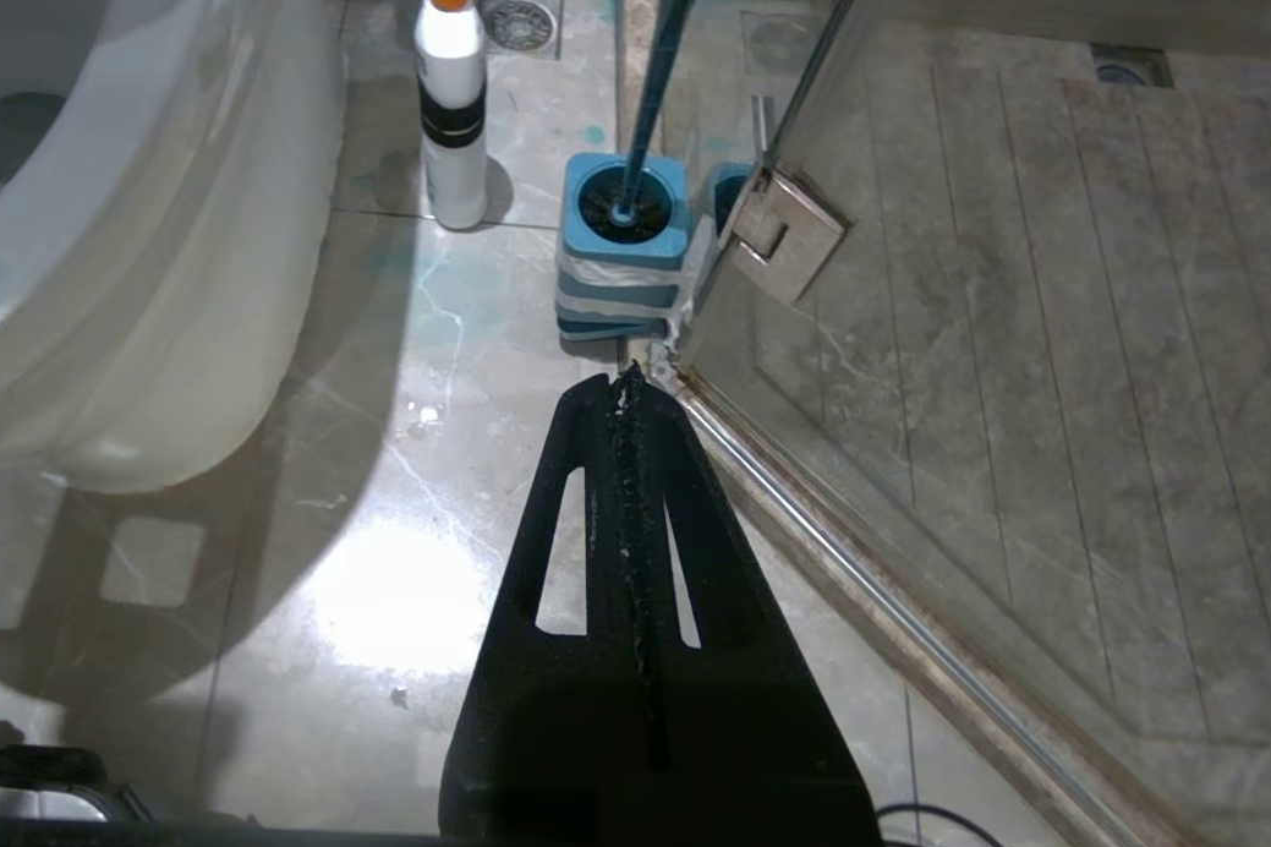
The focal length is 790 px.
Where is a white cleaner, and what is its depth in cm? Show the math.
Location: (453, 116)
Edge pixels: (420, 116), (486, 113)
Size in the image = sqrt((486 - 420)^2 + (116 - 113)^2) = 66 px
Real size ≈ 5.6 cm
Depth = focal length * real size / size in the image = 790 * 5.6 / 66 = 67.0 cm
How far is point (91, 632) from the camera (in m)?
0.67
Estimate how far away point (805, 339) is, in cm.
55.0
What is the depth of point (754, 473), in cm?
69.0
